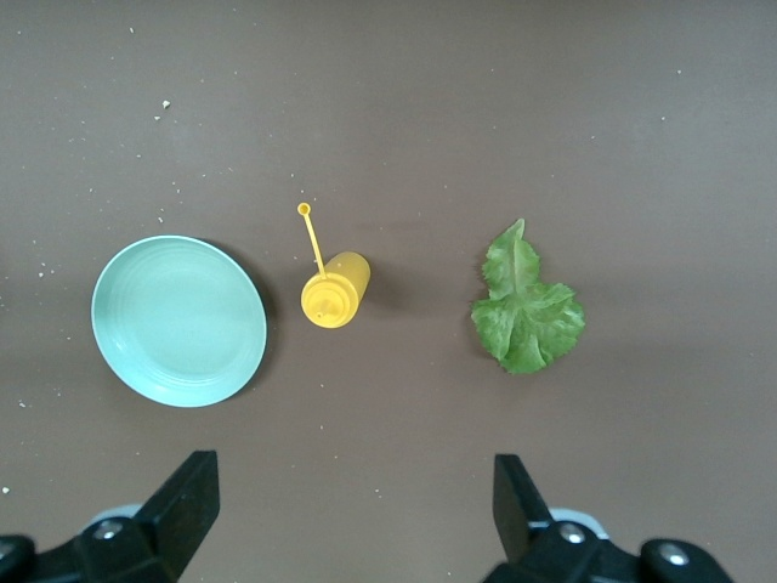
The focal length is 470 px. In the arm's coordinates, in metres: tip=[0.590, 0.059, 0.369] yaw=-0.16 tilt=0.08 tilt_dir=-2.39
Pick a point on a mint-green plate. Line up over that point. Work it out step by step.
Mint-green plate: pixel (179, 321)
Going straight down, the gripper lands at: (394, 287)
Gap right in the picture: about -0.248 m
Gap up in the picture: about -0.038 m
Picture right, in the arm's axes = (cos(yaw), sin(yaw)) = (cos(-0.16), sin(-0.16)) = (0.987, -0.159)
Picture up, in the arm's axes = (-sin(yaw), cos(yaw)) = (0.159, 0.987)
Move = gap right * picture right + gap up * picture up = -0.248 * (0.987, -0.159) + (-0.038) * (0.159, 0.987) = (-0.251, 0.002) m
Goal = tip + move = (0.590, 0.059) + (-0.251, 0.002) = (0.339, 0.061) m
Length of the move = sqrt((-0.251)^2 + 0.002^2) = 0.251 m
Lined up already (within 0.02 m)? 0.251 >= 0.02, so no
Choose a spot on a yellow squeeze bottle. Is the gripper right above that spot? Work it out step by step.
Yellow squeeze bottle: pixel (333, 294)
Going straight down, the gripper lands at: (394, 287)
Gap right in the picture: about -0.044 m
Gap up in the picture: about 0.020 m
Picture right, in the arm's axes = (cos(yaw), sin(yaw)) = (cos(-0.16), sin(-0.16)) = (0.987, -0.159)
Picture up, in the arm's axes = (-sin(yaw), cos(yaw)) = (0.159, 0.987)
Move = gap right * picture right + gap up * picture up = -0.044 * (0.987, -0.159) + 0.020 * (0.159, 0.987) = (-0.040, 0.027) m
Goal = tip + move = (0.590, 0.059) + (-0.040, 0.027) = (0.550, 0.086) m
Length of the move = sqrt((-0.040)^2 + 0.027^2) = 0.048 m
Lined up (within 0.02 m)? 0.048 >= 0.02, so no
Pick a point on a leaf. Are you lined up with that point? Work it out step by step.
Leaf: pixel (529, 322)
Going straight down, the gripper lands at: (394, 287)
Gap right in the picture: about 0.151 m
Gap up in the picture: about -0.038 m
Picture right, in the arm's axes = (cos(yaw), sin(yaw)) = (cos(-0.16), sin(-0.16)) = (0.987, -0.159)
Picture up, in the arm's axes = (-sin(yaw), cos(yaw)) = (0.159, 0.987)
Move = gap right * picture right + gap up * picture up = 0.151 * (0.987, -0.159) + (-0.038) * (0.159, 0.987) = (0.143, -0.062) m
Goal = tip + move = (0.590, 0.059) + (0.143, -0.062) = (0.733, -0.003) m
Length of the move = sqrt(0.143^2 + (-0.062)^2) = 0.156 m
Lined up (within 0.02 m)? 0.156 >= 0.02, so no
